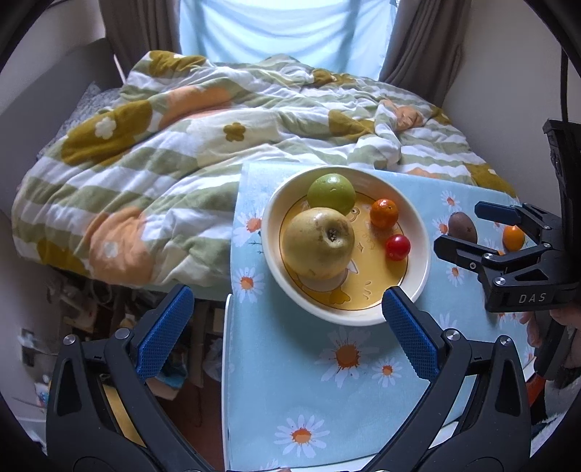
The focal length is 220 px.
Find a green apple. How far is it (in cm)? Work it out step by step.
Pixel: (331, 190)
Edges: (309, 187), (355, 197)
Apparent span = √((355 - 309)² + (197 - 187)²) = 47 px
Real span ≈ 5.3 cm
Depth = focal length × real span / apparent span = 220 × 5.3 / 47 = 24.8 cm
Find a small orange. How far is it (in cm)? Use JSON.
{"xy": [384, 214], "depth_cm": 25.2}
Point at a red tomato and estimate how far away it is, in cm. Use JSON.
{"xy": [398, 246], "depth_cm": 23.4}
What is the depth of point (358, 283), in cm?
23.2
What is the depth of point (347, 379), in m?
0.180
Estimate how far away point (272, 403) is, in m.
0.162
